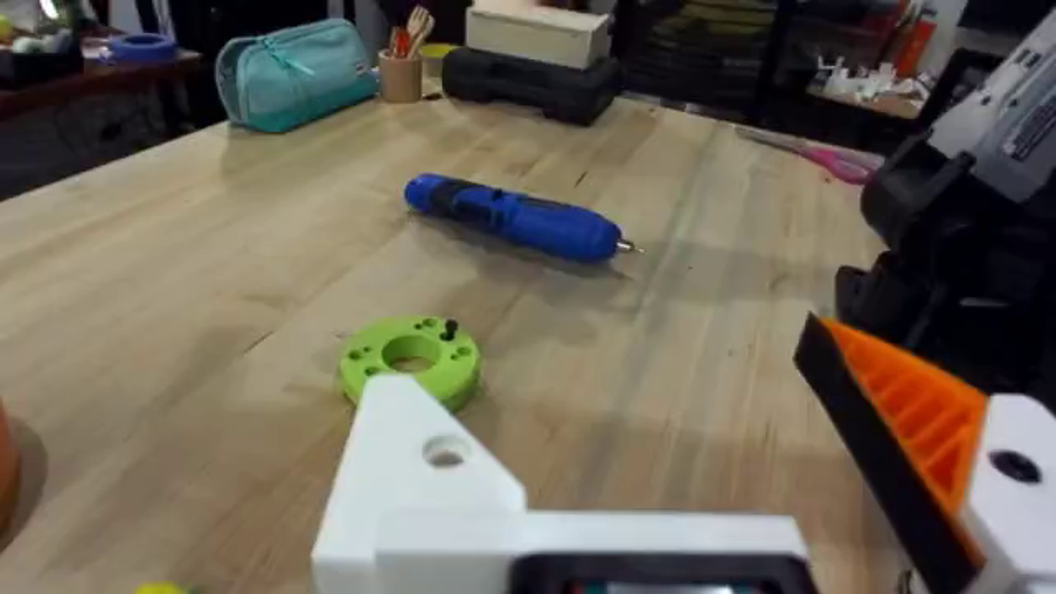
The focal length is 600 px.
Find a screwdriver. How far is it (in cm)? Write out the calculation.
Position in the image: (563, 230)
Opposite edges: (405, 194), (639, 247)
Size in pixels = √((639 − 405)² + (247 − 194)²) = 240 px
Physical size ≈ 22.3 cm
Depth = focal length × physical size / size in pixels = 600 × 22.3 / 240 = 55.8 cm
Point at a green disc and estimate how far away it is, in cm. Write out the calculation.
Position in the image: (405, 345)
Opposite edges: (342, 356), (479, 366)
Size in pixels = √((479 − 342)² + (366 − 356)²) = 137 px
Physical size ≈ 8.7 cm
Depth = focal length × physical size / size in pixels = 600 × 8.7 / 137 = 38.1 cm
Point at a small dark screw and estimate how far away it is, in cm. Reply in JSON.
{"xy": [1017, 467], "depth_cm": 10.6}
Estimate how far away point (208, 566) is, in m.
0.287
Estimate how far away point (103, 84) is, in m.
1.229
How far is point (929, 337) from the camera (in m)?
0.397
